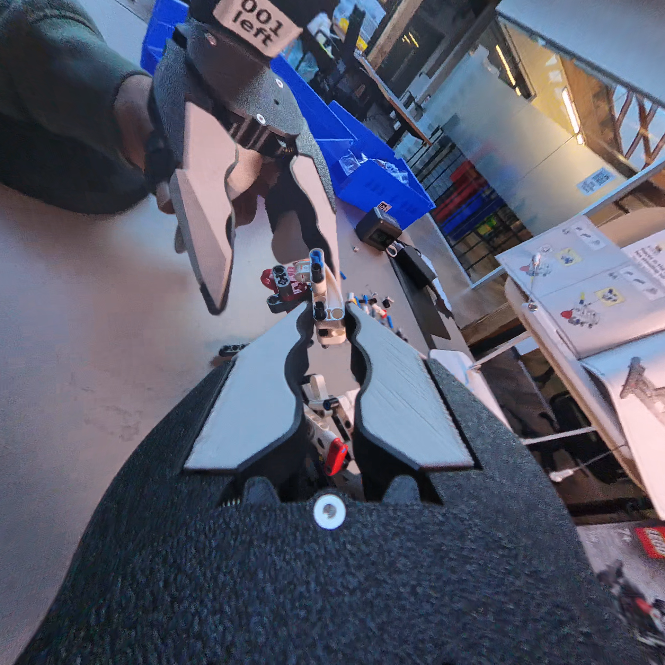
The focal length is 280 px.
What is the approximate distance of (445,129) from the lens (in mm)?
4831

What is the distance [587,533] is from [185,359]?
0.54m

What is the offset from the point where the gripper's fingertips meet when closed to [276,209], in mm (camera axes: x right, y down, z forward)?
(-40, -74, 47)

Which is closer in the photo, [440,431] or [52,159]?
[440,431]

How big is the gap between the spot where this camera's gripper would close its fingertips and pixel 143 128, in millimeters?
171

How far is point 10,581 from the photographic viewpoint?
12.2 centimetres

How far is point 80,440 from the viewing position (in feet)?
0.52

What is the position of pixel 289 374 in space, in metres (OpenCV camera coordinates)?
(-0.014, 0.014, 0.091)

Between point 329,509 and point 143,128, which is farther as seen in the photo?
point 143,128

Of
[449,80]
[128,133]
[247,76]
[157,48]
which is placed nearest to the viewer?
[247,76]

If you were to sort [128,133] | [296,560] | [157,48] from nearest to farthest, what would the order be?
[296,560] < [128,133] < [157,48]

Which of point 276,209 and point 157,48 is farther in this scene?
point 157,48

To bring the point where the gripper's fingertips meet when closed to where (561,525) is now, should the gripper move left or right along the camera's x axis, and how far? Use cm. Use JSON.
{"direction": "right", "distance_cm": 4.4}

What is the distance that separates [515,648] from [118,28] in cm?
70.7

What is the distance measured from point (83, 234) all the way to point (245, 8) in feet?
0.64

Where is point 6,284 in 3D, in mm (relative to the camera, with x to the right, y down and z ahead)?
(-205, -30, 175)

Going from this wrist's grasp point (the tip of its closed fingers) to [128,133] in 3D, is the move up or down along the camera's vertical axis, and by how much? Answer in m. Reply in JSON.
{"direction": "up", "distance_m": 0.119}

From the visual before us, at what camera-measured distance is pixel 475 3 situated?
4687 millimetres

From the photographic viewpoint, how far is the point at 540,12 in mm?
3852

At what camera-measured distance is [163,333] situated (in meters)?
0.22

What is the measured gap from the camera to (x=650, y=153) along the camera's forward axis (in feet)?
10.18

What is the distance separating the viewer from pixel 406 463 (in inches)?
2.53

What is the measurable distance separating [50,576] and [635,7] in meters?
5.87

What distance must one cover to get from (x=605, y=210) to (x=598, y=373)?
4460 millimetres

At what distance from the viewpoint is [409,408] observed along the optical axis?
0.08 meters

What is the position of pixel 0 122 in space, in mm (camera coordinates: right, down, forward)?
(-236, -150, 199)

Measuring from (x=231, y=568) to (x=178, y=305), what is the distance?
23.7cm
